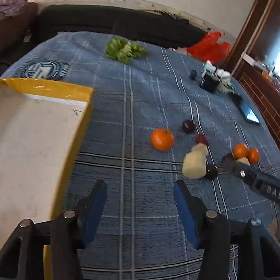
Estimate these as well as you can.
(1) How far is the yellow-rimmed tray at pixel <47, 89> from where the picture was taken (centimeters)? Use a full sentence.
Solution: Seen from the camera, the yellow-rimmed tray at pixel <47, 89> lies at a depth of 25.1cm.
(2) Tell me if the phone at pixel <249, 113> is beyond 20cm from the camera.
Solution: Yes
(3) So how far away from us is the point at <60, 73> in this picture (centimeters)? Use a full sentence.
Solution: The point at <60, 73> is at a depth of 32.7cm.
